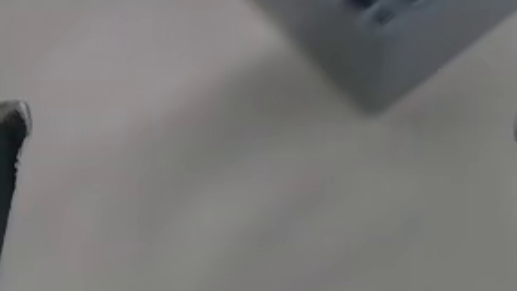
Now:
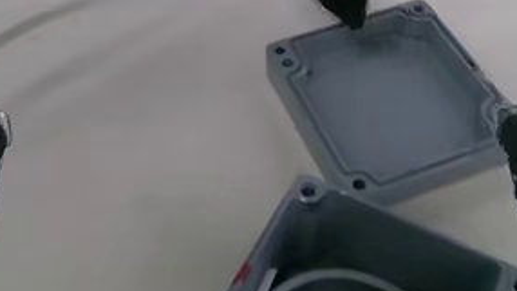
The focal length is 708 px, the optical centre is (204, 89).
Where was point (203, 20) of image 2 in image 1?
out of view
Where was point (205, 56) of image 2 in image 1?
out of view
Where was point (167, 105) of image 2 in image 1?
out of view
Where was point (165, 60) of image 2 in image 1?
out of view
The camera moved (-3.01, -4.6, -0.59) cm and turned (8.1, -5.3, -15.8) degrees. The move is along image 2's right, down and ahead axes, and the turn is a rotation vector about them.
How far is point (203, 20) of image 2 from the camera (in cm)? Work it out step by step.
Same point in image 1: out of view, so can't triangulate
Estimated depth ≈ 29.4 cm
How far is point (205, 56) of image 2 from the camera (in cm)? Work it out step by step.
Same point in image 1: out of view, so can't triangulate
Estimated depth ≈ 28.2 cm
